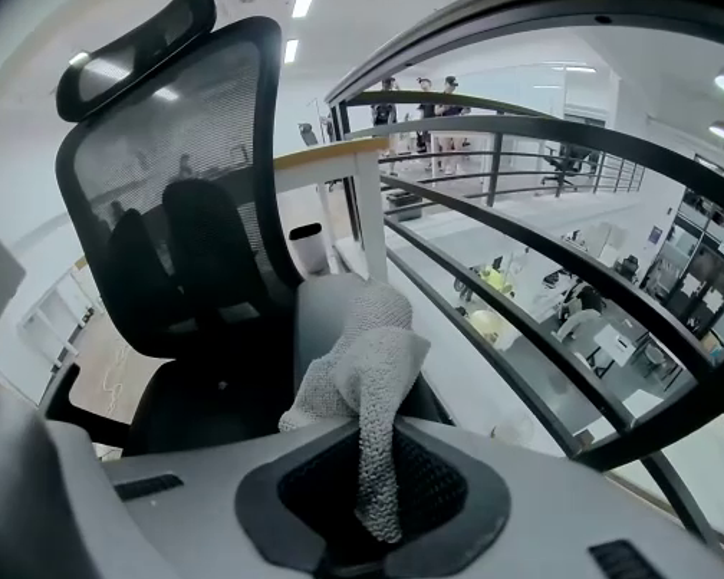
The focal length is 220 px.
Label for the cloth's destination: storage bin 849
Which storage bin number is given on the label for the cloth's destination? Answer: 849
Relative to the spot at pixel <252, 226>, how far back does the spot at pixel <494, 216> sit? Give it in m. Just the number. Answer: 0.053
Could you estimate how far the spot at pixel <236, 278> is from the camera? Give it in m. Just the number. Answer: 0.340
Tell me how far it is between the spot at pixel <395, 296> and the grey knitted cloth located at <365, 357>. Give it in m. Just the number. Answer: 0.045
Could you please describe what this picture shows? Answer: The picture shows a wide-angle view of an office-like space, with a light textured cloth in the foreground, a mesh-backed chair on the left, and a dark railing overlooking a lower floor on the right.
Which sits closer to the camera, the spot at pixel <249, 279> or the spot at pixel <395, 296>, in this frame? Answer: spot at pixel <395, 296>
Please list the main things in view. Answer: Chair, cloth, railing, desks, people, ceiling lights
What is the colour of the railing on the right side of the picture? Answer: Black
